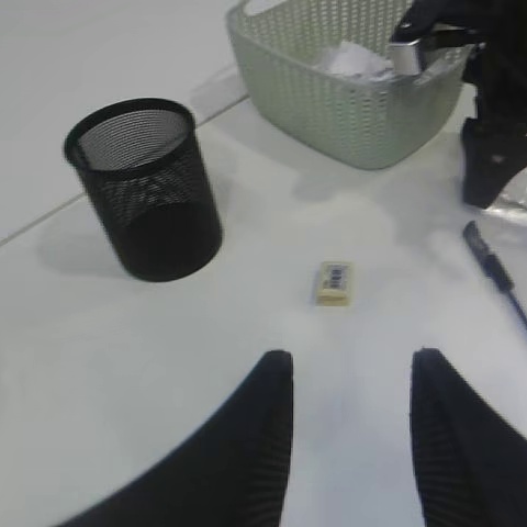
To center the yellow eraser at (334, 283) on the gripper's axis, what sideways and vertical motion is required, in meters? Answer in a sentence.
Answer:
The sideways and vertical offset from the gripper's axis to the yellow eraser at (334, 283) is 0.010 m left and 0.089 m down.
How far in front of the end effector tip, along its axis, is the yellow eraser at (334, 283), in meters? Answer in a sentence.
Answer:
The approach depth from the fingertips to the yellow eraser at (334, 283) is about 0.244 m.
